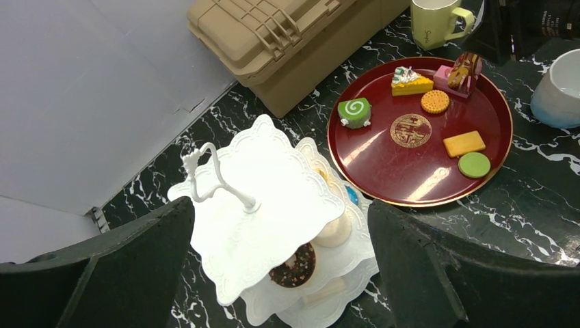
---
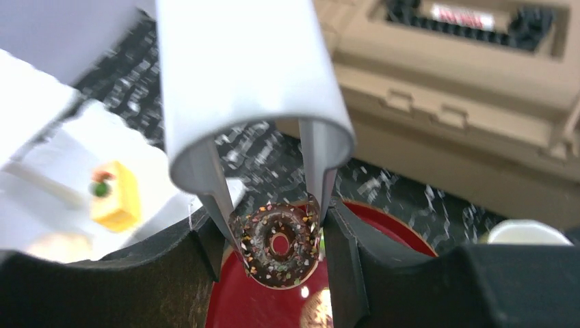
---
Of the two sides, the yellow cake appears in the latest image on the left.
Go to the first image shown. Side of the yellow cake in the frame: right.
